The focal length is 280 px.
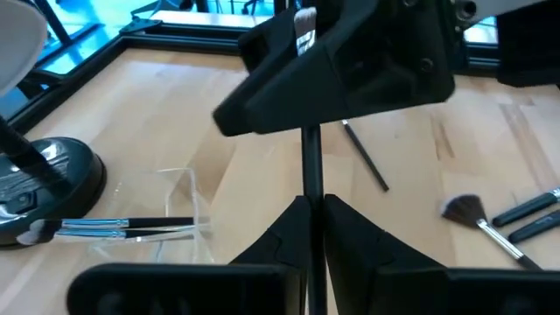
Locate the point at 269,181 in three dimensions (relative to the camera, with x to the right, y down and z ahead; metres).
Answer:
(-0.014, 0.024, 0.324)

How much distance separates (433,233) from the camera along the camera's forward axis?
27.7cm

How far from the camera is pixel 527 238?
27.0 centimetres

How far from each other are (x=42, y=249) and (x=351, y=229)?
1.054ft

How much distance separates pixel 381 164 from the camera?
34.1cm

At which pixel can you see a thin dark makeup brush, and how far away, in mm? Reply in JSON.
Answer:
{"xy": [311, 162], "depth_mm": 109}

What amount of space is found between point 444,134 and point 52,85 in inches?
22.63

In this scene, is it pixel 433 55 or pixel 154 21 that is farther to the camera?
pixel 154 21

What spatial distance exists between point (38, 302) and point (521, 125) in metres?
0.589

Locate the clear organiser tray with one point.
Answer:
(179, 220)

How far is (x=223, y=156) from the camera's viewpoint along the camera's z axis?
0.352 meters

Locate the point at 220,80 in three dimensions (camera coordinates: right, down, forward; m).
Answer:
(-0.104, -0.133, 0.473)

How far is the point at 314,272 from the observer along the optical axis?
9.9 cm

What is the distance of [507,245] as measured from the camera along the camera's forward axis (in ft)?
0.865

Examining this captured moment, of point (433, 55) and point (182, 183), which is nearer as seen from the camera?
point (433, 55)

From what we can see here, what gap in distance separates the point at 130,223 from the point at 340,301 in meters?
0.193

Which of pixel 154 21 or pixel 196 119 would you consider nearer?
pixel 196 119

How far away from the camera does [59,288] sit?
244mm

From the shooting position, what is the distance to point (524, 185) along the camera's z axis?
321 millimetres
